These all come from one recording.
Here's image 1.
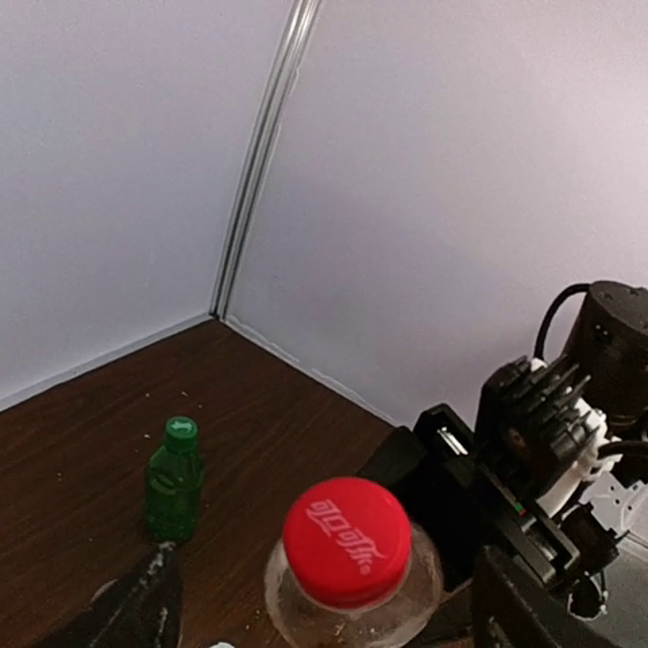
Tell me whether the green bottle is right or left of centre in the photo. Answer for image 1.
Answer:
left
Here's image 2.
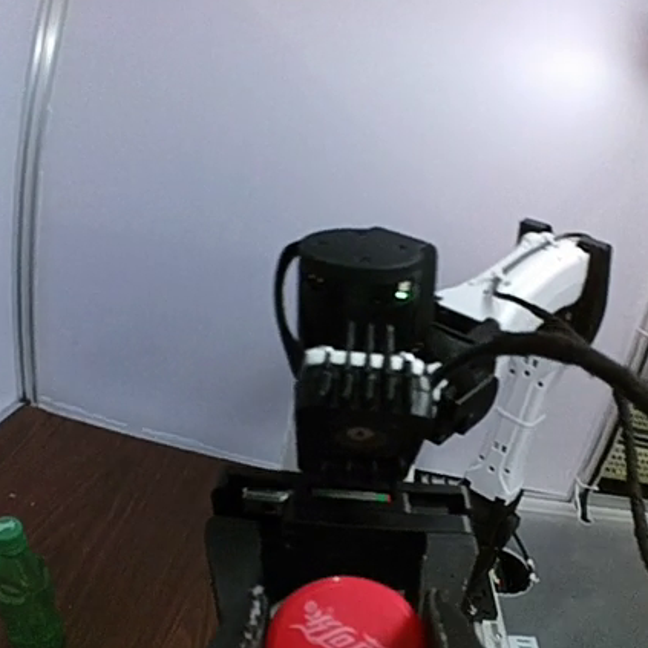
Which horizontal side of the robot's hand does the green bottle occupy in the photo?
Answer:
left
